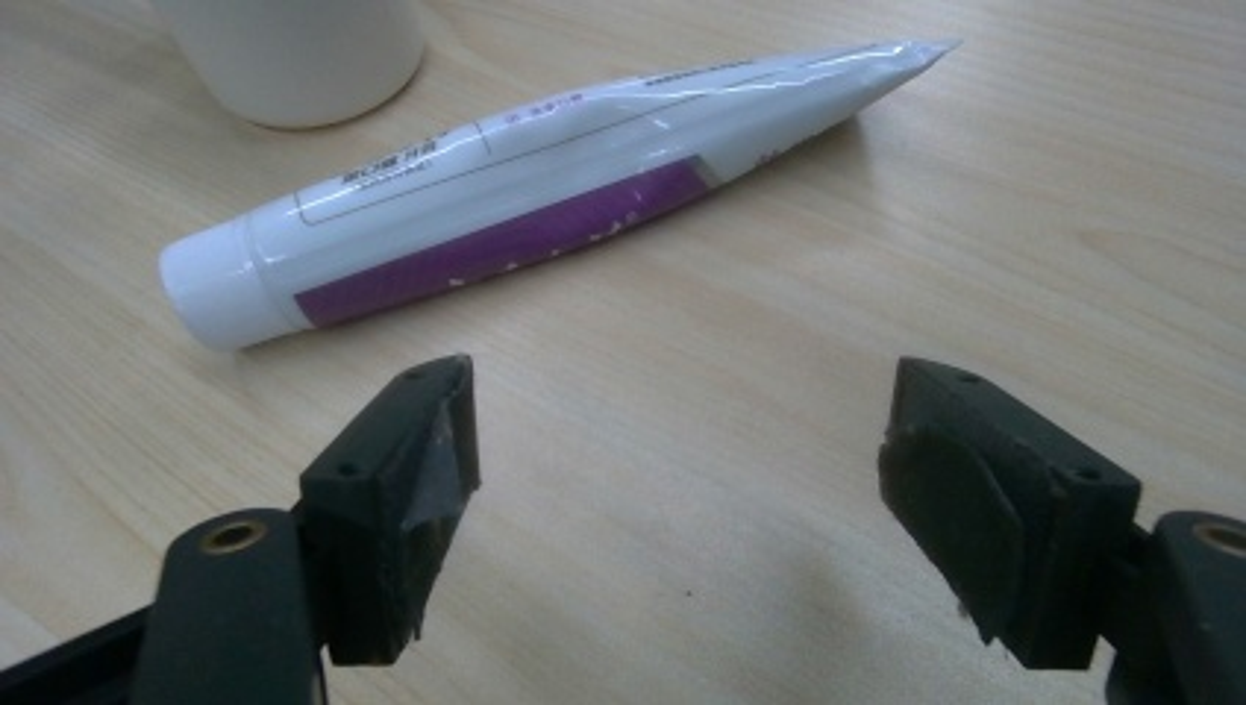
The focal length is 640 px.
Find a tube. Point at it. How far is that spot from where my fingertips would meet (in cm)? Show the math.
Where the fingertips would meet: pixel (672, 389), depth ≈ 11.2 cm
Tube: pixel (524, 183), depth ≈ 15.2 cm
Forward = object depth − fingertip depth = 15.2 − 11.2 = 4.0 cm
Right of the fingertips ≈ -3.2 cm
Down from the fingertips ≈ -4.7 cm
Total distance = √(forward² + right² + down²) = √(4.0² + (-3.2)² + (-4.7)²) = 7.0 cm
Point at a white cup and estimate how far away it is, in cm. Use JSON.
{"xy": [301, 63], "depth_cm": 17.9}
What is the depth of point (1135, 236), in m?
0.17
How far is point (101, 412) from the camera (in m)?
0.15
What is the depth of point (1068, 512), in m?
0.06
